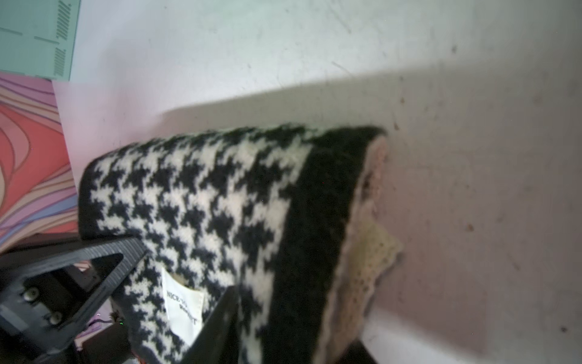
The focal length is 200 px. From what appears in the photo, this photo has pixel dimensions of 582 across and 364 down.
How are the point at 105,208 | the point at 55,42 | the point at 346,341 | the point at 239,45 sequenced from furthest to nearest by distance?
1. the point at 55,42
2. the point at 105,208
3. the point at 239,45
4. the point at 346,341

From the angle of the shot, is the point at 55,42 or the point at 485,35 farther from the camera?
the point at 55,42

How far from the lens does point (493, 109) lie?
0.226 feet

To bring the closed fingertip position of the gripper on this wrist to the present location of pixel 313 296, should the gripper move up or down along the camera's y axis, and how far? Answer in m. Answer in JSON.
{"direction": "up", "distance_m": 0.018}

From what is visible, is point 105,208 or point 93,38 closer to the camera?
point 105,208

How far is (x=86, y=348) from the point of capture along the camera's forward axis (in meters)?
0.323

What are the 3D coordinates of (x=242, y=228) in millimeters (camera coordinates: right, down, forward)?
(-17, 18, 86)

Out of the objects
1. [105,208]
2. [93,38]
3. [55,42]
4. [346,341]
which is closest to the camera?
[346,341]

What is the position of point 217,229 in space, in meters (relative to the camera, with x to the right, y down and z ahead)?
(-0.033, 0.022, 0.103)

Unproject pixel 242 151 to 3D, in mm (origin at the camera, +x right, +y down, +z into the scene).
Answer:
(-18, -13, 92)

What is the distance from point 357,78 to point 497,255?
8.3 centimetres

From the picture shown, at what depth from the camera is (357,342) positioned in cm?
6.3

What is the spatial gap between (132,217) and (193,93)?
0.099 meters

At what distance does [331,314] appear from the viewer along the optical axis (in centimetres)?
6.1

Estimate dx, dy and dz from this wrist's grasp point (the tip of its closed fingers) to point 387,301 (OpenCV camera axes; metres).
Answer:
(0.051, 0.004, 0.005)

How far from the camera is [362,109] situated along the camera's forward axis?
0.092 meters

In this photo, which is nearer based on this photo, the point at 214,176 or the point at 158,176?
the point at 214,176

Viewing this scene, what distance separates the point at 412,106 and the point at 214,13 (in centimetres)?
13.4

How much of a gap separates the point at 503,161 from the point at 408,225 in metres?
0.037

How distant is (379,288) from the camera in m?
0.101

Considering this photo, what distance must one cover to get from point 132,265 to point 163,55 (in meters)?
0.165

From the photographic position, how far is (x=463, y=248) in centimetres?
8.0

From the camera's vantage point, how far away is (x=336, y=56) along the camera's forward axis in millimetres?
94

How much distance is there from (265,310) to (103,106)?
13.81 inches

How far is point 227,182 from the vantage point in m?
0.096

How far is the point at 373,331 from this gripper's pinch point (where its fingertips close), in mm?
53

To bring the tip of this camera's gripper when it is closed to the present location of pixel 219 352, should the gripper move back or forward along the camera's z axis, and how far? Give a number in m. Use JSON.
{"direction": "back", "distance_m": 0.036}
